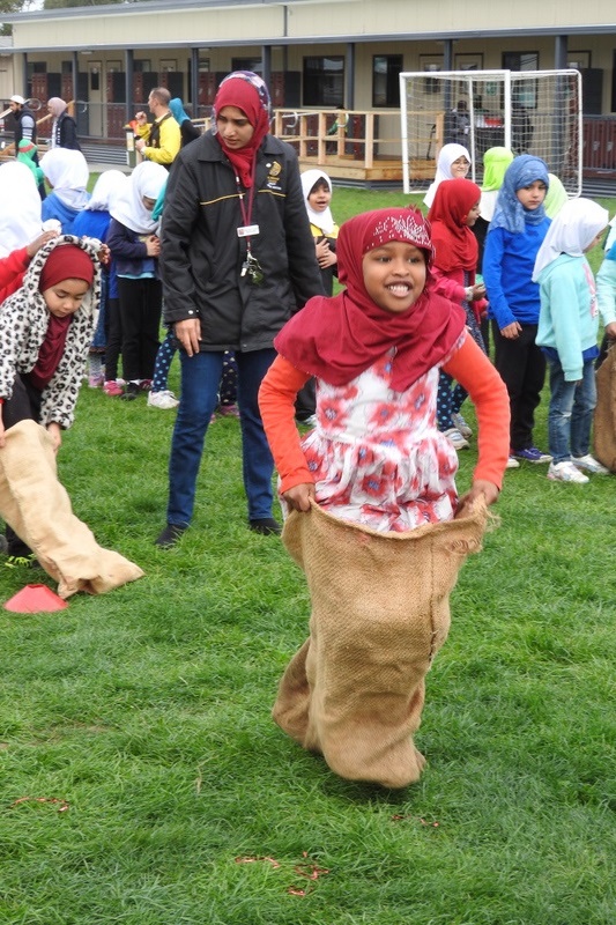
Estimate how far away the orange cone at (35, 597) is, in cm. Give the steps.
Opposite edges: (4, 608), (67, 603)
True size ≈ 27.3 cm
Apparent size = √((67 - 4)² + (608 - 603)²) = 63 px
Focal length ≈ 1320 px
Distance = focal length × true size / apparent size = 1320 × 27.3 / 63 = 572.0 cm
